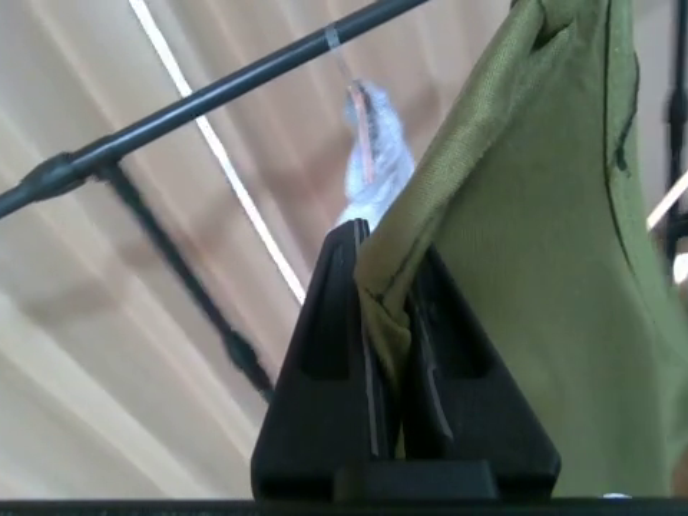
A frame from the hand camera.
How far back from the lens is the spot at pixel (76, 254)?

Around 72.5 cm.

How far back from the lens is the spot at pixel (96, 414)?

Around 87.9 cm.

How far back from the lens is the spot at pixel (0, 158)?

Around 61.6 cm.

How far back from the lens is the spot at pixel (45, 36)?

Around 57.4 cm.

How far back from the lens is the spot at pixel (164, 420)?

Around 94.8 cm.

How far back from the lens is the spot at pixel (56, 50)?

Around 58.6 cm.

